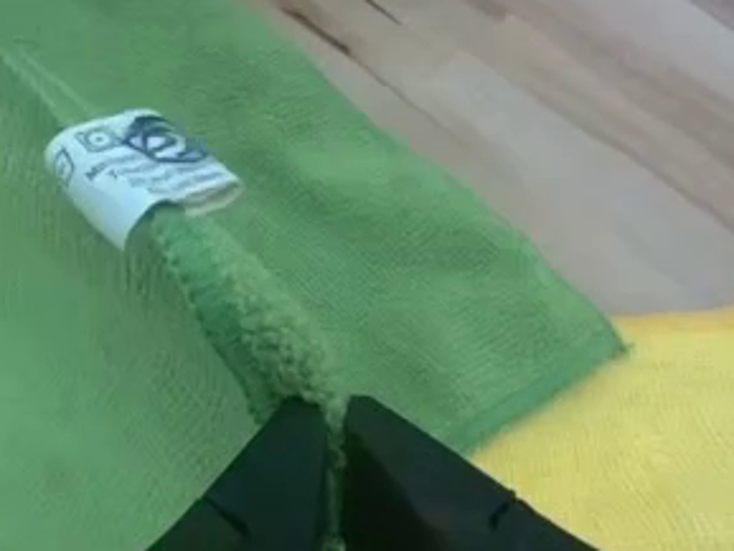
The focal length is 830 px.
[INFO] closer to viewer the point at (661, 509) vs the point at (732, 87): point at (661, 509)
[INFO] farther one between the point at (636, 92) and the point at (148, 493): point at (636, 92)
[INFO] camera depth of the point at (237, 118) (millimeters): 237
[INFO] depth to the point at (36, 542) (millimeters): 173
[INFO] camera range to the point at (3, 511) (millimeters): 175
[INFO] direct distance the point at (661, 509)–the point at (3, 511) (millimeters): 149
[INFO] the point at (36, 542) to the point at (636, 92) dist (millimeters): 208
